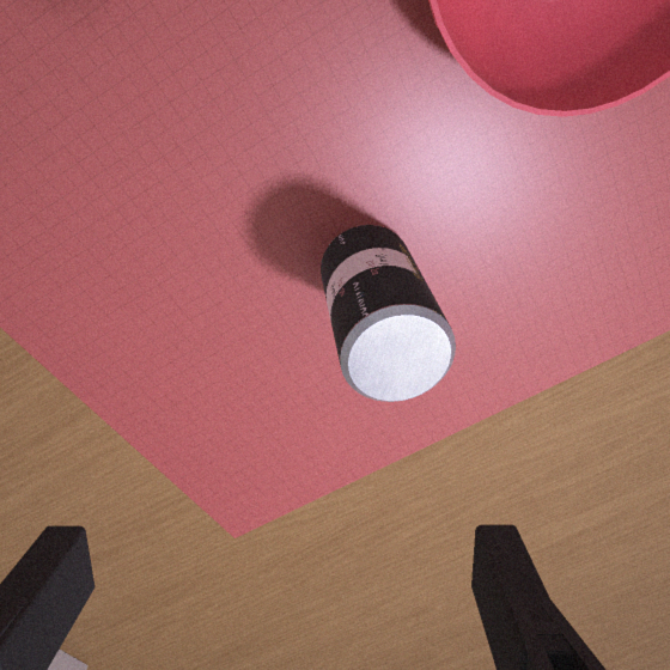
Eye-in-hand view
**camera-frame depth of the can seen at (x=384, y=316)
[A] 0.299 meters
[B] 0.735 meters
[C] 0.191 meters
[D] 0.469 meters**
[A] 0.299 meters

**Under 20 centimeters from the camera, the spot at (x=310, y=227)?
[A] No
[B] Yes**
[A] No

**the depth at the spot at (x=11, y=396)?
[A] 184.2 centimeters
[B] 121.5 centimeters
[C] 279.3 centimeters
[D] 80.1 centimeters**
[B] 121.5 centimeters

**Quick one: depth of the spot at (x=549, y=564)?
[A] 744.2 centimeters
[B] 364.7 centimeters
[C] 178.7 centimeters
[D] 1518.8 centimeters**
[C] 178.7 centimeters

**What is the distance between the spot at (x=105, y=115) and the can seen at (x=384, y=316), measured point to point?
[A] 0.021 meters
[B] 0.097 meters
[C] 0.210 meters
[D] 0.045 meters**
[C] 0.210 meters

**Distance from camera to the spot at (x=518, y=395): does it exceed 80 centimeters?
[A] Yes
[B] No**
[B] No

